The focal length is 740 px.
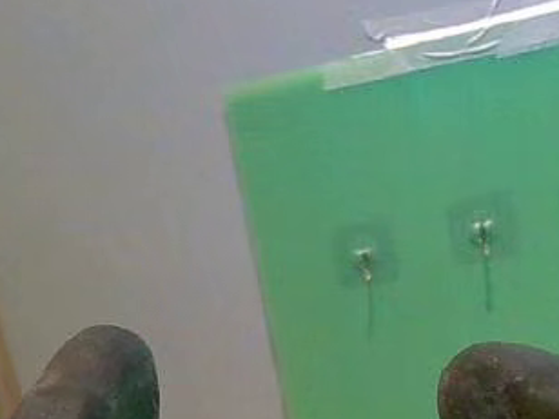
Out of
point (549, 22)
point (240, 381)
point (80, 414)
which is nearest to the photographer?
point (80, 414)

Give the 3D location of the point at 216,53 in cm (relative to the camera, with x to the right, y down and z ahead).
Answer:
(-4.6, -11.2, 55.5)

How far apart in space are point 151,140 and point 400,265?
0.698ft

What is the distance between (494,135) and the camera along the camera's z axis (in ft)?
1.660

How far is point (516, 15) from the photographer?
1.637ft

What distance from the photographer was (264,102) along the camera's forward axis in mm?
544

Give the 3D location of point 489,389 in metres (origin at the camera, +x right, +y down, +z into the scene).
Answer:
(0.026, 0.022, 0.089)

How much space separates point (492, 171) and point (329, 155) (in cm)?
11.3

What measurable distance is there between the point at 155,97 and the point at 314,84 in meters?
0.126

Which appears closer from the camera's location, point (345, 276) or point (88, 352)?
point (88, 352)

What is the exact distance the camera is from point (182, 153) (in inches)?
22.44

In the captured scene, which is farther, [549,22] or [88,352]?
[549,22]

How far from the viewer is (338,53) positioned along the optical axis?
0.532 metres

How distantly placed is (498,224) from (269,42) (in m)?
0.206

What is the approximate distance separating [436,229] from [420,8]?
0.150 meters

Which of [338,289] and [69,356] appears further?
[338,289]

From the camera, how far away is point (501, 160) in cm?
50.6

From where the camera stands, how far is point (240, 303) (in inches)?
22.63

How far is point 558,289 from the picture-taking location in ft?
1.666

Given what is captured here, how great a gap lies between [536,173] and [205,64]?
247mm

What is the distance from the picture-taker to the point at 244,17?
0.548 m

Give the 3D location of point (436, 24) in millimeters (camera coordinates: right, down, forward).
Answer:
(105, -122, 513)

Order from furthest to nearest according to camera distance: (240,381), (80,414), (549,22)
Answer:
(240,381)
(549,22)
(80,414)
